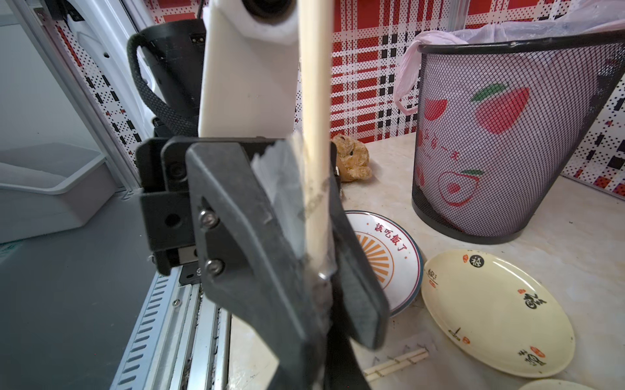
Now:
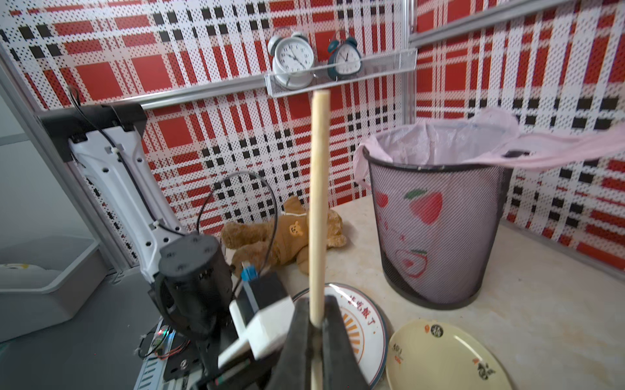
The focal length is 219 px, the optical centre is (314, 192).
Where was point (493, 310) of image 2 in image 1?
[540, 248]
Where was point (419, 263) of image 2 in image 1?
[469, 187]
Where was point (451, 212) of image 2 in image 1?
[533, 116]
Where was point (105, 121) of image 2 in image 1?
moved
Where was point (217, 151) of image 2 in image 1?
hidden
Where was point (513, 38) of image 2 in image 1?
out of view
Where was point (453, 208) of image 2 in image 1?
[537, 110]
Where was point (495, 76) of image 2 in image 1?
out of view
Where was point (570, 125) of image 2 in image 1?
out of view
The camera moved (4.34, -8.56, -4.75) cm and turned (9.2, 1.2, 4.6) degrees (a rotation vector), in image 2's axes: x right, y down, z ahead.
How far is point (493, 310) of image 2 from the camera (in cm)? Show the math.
Match in image 1: (540, 248)
Lens distortion: small, but non-square pixels can throw off triangulation
Depth by eye ≈ 38.6 cm
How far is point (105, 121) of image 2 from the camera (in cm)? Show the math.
Match in image 1: it moved, so can't triangulate
Depth by eye ≈ 26.6 cm
